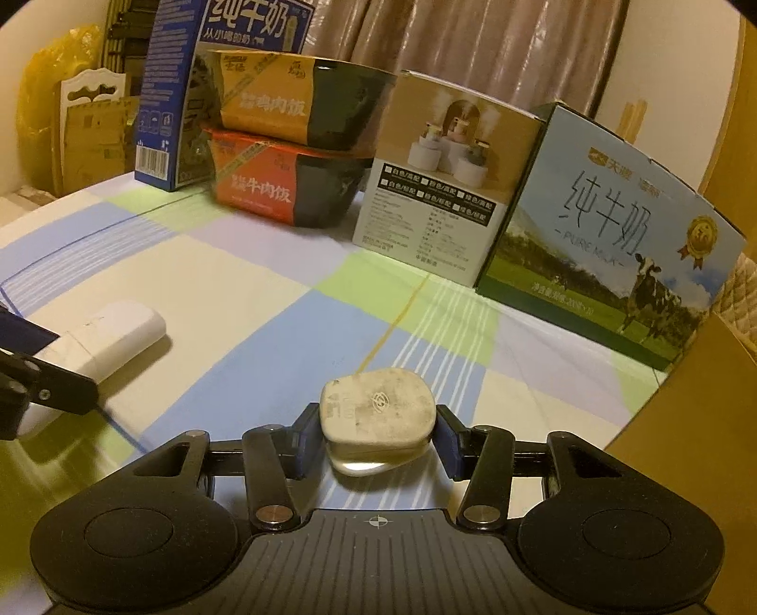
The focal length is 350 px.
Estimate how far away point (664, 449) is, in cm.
13.5
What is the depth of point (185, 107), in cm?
29.3
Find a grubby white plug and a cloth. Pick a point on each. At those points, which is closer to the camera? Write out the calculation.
Grubby white plug: at (376, 416), depth ≈ 12.7 cm
Cloth: at (264, 302), depth ≈ 24.2 cm
Compare the depths: 12.7 < 24.2
Answer: grubby white plug
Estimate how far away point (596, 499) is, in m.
0.054
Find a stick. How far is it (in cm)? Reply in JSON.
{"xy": [107, 338], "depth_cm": 14.1}
